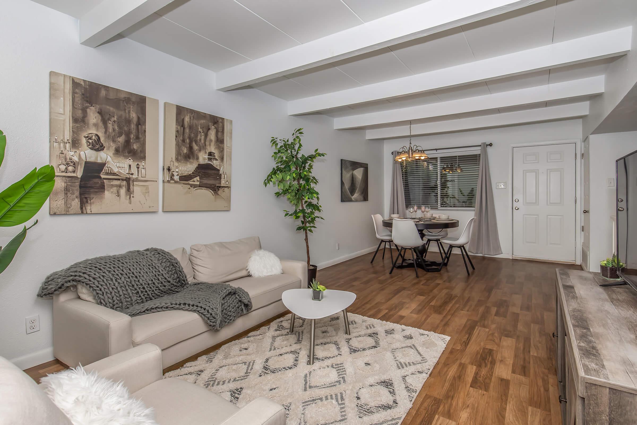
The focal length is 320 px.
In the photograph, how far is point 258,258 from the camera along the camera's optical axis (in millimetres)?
3186

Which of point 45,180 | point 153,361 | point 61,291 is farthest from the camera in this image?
point 61,291

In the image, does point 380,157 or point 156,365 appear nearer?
point 156,365

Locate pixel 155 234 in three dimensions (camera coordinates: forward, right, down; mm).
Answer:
(2822, -1452, 193)

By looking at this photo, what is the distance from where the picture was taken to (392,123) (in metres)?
5.16

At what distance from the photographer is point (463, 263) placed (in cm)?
537

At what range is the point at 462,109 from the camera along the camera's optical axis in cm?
429

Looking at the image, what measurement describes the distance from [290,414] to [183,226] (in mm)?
2031

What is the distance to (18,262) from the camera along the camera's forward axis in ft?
6.79

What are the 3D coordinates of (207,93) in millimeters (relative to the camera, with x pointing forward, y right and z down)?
(3262, -1148, -1221)

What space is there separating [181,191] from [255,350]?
161 cm

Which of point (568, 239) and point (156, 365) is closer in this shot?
point (156, 365)

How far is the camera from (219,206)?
3352 millimetres

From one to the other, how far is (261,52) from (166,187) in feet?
4.95

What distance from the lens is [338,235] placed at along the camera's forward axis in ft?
17.7

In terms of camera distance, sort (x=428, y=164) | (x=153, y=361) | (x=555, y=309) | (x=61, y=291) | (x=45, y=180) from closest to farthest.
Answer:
1. (x=153, y=361)
2. (x=45, y=180)
3. (x=61, y=291)
4. (x=555, y=309)
5. (x=428, y=164)

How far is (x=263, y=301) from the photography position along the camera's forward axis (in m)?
2.72

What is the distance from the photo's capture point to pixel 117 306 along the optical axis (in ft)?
6.92

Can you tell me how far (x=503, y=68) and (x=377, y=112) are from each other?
2102 mm

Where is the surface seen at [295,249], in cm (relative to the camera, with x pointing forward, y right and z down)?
(449, -33, 53)

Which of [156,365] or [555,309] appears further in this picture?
[555,309]

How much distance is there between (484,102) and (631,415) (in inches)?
156

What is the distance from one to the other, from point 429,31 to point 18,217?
2.66 meters
